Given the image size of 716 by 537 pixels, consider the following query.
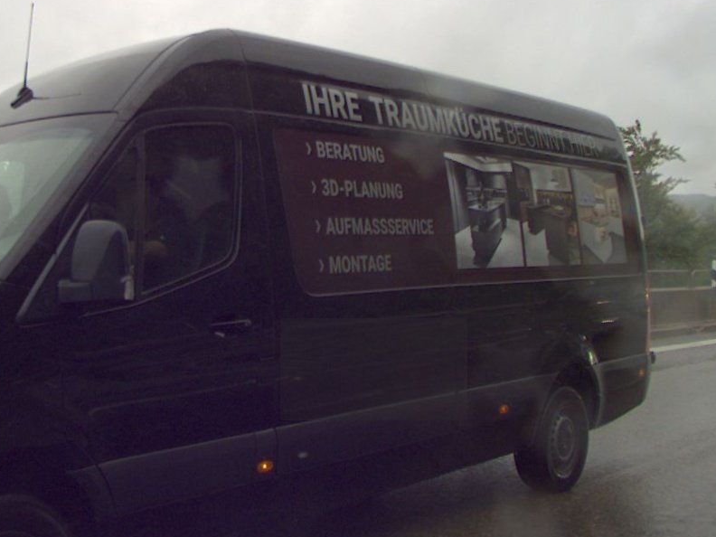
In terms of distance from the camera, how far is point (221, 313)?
12.3 feet

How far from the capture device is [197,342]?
3602 millimetres

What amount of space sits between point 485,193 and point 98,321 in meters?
3.05

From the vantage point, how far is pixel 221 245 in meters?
4.22

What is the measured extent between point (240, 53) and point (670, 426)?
5.98m

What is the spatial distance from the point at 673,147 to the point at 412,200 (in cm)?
3853

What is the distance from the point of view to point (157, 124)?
11.9 ft

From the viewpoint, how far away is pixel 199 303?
11.8ft

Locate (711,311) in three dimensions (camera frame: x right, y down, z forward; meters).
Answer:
(7.75, 0.92, 22.71)

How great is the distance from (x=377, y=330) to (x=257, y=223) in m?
0.81

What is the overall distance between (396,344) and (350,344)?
49 centimetres

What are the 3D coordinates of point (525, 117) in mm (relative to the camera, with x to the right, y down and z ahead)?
(1028, -924, 6111)

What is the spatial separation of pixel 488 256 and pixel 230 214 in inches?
80.2

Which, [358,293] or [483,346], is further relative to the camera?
[483,346]

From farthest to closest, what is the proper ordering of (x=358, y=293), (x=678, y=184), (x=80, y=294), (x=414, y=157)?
(x=678, y=184) → (x=414, y=157) → (x=358, y=293) → (x=80, y=294)

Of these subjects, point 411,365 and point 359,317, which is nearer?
point 359,317

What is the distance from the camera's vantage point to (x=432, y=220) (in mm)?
5162

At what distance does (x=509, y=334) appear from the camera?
18.1ft

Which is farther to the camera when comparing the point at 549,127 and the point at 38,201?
the point at 549,127

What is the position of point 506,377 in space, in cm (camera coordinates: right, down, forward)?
(83, 61, 559)

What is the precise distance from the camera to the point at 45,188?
4.71 metres

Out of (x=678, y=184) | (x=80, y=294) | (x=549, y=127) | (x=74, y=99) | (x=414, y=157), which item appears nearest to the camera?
(x=80, y=294)

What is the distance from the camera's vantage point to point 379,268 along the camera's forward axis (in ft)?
15.3
